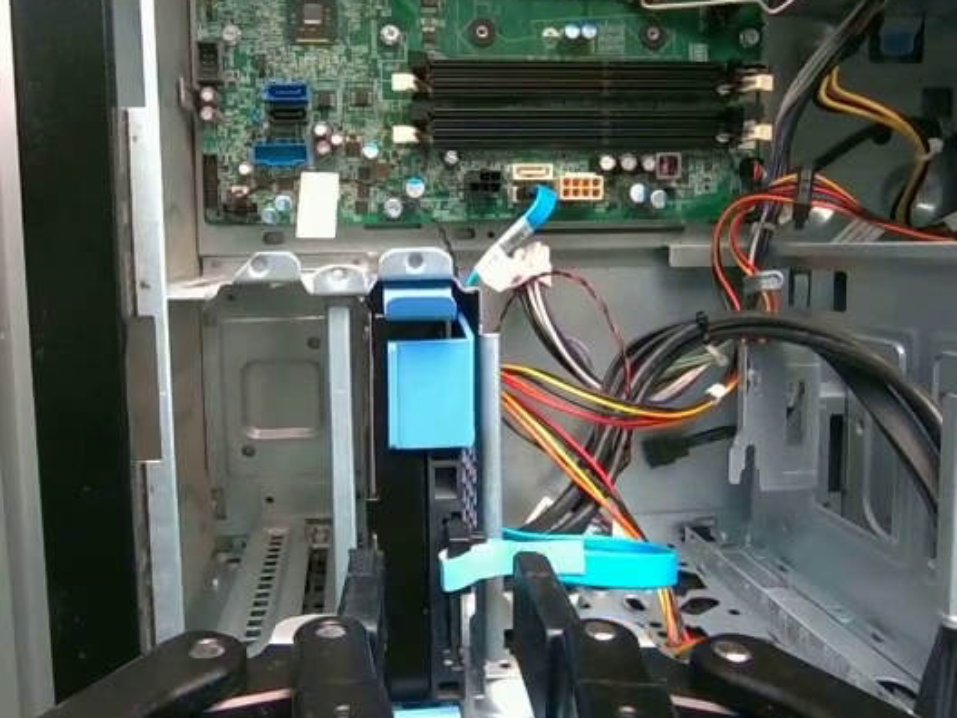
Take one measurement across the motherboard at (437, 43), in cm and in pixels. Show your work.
True span ≈ 24.1 cm
Endpoints: (196, 43), (760, 43)
Apparent span = 760 − 196 = 564 px
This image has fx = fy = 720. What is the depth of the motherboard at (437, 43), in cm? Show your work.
Depth = focal length × true span ÷ apparent span = 720 × 24.1 ÷ 564 = 30.8 cm
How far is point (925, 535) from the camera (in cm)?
22.8
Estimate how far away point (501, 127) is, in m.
0.30
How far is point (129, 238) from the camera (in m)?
0.15
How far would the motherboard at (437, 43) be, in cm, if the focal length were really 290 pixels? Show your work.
Depth = focal length × true span ÷ apparent span = 290 × 24.1 ÷ 564 = 12.4 cm
